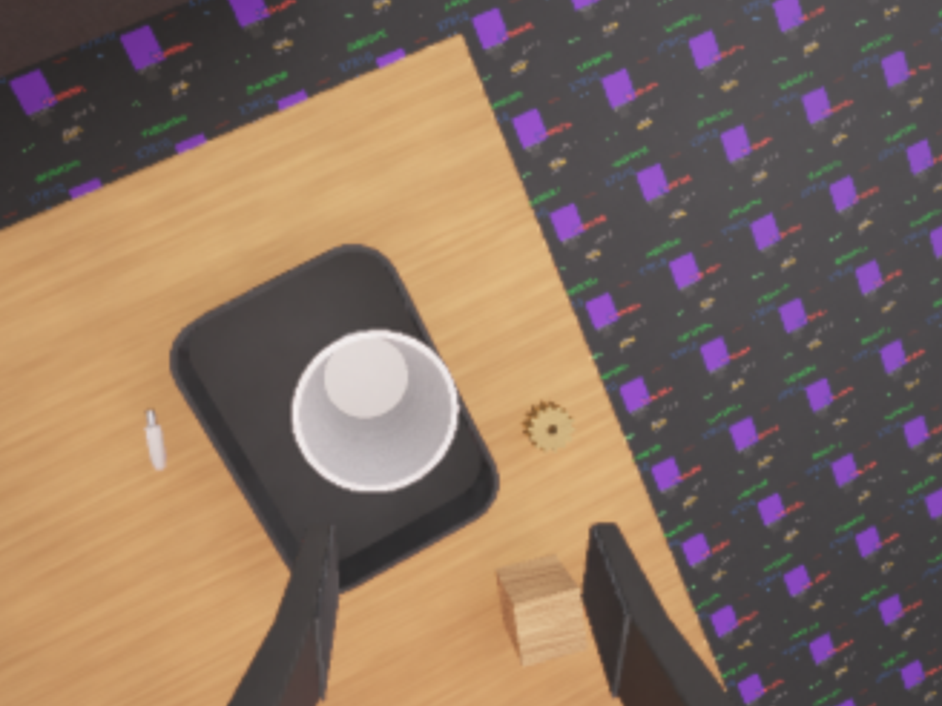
does the plug at (156, 440) fall within 400 mm of gripper tips
Yes.
To get my fingers lined up with the gear at (547, 426), which way and how far do I move sideways in mm? Roughly is fine. Number only. Count right as positive.
78
Which way is the block at (541, 609) from the fingertips, left or right, and how far in mm? Roughly is fine. Number only. Use signs: + is right.
70
so is the tray at (254, 414) left of the tool tip or what
Yes.
With a tolerance of 50 mm, is the gripper pointed at the cup at (374, 411)?
No.
Straight-line distance, gripper fingertips to pixel (466, 124) in mm? Roughly is fine. Number only.
327
The block at (541, 609): does the gripper go up or down in its camera picture to point straight at it?
down
